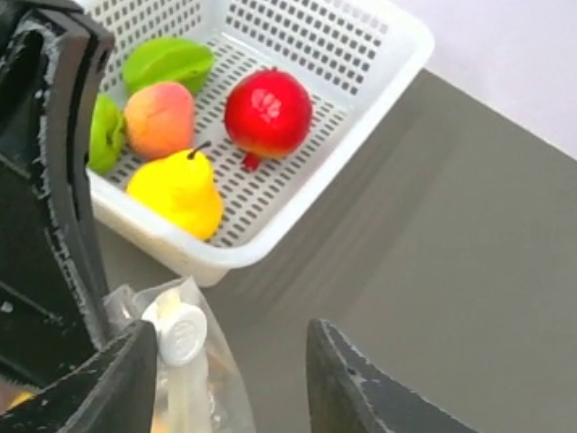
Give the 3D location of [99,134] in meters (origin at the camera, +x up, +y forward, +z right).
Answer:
(0.064, 0.491, -0.148)

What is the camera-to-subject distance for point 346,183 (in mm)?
608

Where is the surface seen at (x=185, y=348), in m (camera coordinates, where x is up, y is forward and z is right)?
(-0.033, 0.156, -0.026)

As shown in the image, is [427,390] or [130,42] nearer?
[427,390]

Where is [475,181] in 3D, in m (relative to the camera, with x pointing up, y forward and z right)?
(0.034, 0.647, 0.186)

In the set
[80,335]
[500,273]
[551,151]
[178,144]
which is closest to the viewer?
[80,335]

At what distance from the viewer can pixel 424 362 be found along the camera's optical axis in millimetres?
506

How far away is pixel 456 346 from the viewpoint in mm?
523

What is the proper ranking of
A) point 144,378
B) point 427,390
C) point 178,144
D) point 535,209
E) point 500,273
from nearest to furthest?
point 144,378, point 427,390, point 178,144, point 500,273, point 535,209

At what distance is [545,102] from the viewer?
687mm

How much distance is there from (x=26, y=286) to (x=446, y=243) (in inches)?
18.40

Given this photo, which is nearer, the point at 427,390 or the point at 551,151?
the point at 427,390

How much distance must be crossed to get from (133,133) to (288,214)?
175 mm

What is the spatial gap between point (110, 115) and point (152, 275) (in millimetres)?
133

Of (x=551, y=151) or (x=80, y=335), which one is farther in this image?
(x=551, y=151)

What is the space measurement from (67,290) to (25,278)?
12 mm

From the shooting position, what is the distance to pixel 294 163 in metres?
0.598

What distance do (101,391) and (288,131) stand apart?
46.0 cm

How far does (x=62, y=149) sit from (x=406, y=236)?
1.470ft

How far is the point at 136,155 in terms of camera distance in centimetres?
55.6

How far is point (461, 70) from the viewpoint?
72.0 centimetres

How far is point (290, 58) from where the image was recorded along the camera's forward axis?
67.2cm

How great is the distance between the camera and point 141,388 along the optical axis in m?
0.115
